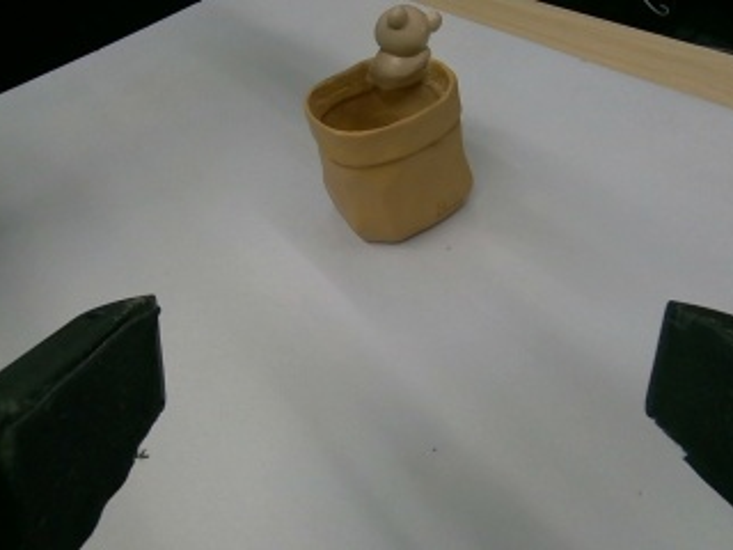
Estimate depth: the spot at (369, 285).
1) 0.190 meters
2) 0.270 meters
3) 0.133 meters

2

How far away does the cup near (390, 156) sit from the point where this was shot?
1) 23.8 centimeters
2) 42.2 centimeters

1

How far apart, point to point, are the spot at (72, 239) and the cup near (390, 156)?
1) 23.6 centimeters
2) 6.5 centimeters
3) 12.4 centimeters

1

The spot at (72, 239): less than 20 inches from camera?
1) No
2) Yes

2

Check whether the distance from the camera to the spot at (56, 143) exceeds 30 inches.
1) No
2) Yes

1

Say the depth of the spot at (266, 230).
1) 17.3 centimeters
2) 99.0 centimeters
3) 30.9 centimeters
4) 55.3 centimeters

3

